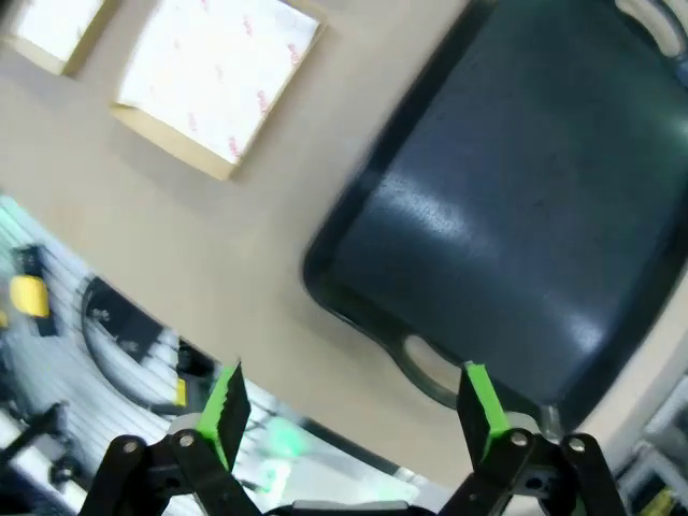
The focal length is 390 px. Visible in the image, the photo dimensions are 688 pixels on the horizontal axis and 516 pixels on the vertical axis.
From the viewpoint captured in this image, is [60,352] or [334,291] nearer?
[334,291]

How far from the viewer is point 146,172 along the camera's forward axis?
0.300m

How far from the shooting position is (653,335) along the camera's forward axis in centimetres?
29.9

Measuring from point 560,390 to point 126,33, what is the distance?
0.515m

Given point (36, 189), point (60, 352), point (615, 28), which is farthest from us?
point (60, 352)

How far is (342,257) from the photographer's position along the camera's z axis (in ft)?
0.979

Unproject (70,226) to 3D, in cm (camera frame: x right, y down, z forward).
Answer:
(-26.8, -4.0, 31.6)

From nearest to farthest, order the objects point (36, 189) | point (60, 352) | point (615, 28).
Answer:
1. point (615, 28)
2. point (36, 189)
3. point (60, 352)

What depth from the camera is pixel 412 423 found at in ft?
1.089

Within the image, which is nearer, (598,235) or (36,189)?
(598,235)

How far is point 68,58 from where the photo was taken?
25.9 centimetres

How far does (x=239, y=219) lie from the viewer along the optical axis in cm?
30.4

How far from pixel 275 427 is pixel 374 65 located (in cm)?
45.0

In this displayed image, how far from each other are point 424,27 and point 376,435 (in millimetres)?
352

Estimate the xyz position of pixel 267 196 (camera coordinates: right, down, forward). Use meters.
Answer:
(-0.061, -0.055, 0.299)

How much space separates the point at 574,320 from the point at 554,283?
0.043m

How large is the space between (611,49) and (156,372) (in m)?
0.660

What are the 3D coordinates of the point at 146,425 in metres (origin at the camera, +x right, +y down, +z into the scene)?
(-0.314, 0.250, 0.530)

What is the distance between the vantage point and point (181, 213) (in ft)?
1.004

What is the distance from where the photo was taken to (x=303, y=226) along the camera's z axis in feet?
0.991

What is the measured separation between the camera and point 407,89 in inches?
10.77

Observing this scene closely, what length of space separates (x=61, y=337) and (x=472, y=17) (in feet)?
2.241
